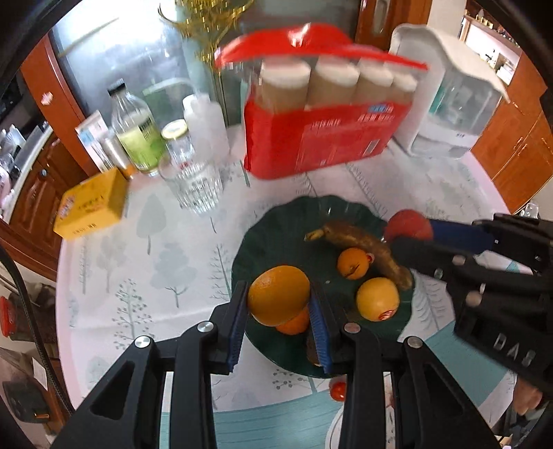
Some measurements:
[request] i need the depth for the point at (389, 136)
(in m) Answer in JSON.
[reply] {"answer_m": 0.322}
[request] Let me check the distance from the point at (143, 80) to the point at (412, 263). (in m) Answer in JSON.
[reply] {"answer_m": 0.498}
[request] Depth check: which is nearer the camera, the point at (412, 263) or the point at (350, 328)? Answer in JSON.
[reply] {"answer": "point at (350, 328)"}
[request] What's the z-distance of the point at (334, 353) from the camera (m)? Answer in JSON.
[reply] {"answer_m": 0.068}
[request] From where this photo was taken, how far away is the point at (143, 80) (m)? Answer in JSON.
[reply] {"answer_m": 0.276}
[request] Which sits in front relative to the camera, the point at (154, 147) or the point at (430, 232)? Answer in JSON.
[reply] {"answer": "point at (430, 232)"}
